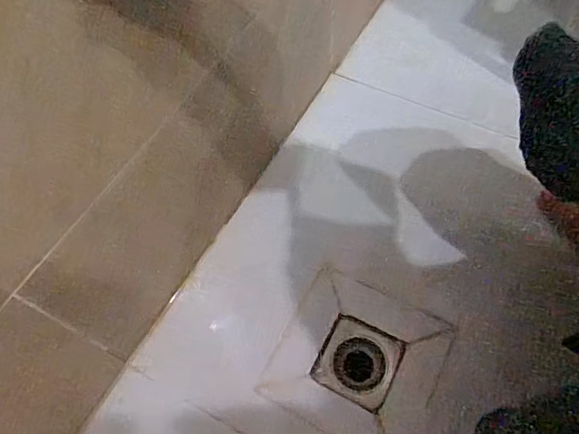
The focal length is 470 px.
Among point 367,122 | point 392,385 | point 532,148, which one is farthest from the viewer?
point 367,122

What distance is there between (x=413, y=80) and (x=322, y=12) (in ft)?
0.744

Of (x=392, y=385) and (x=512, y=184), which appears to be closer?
(x=392, y=385)

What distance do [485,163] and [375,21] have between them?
0.369m

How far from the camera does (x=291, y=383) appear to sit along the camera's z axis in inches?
25.16

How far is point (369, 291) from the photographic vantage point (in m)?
0.683

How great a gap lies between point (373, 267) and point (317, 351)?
147mm

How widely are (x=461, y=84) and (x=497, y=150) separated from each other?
0.519 feet

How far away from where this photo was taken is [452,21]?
903 mm

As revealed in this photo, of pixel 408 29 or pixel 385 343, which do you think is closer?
pixel 385 343

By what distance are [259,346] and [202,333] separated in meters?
0.081

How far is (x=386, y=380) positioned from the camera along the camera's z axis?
63.8cm

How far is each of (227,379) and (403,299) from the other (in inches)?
10.61

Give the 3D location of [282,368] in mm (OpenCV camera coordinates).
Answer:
(-10, 208, 647)

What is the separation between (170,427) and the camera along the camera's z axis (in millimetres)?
611

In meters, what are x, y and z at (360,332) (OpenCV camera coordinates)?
(0.100, 0.163, 0.664)

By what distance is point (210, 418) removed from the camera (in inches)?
24.31

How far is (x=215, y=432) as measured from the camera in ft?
1.996

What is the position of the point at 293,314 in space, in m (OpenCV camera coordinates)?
(0.005, 0.140, 0.675)

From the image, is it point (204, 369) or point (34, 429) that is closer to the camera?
point (34, 429)

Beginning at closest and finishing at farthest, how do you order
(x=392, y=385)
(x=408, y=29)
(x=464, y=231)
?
(x=392, y=385) → (x=464, y=231) → (x=408, y=29)

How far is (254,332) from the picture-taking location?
2.180ft

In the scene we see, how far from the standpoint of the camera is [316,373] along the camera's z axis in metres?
0.645
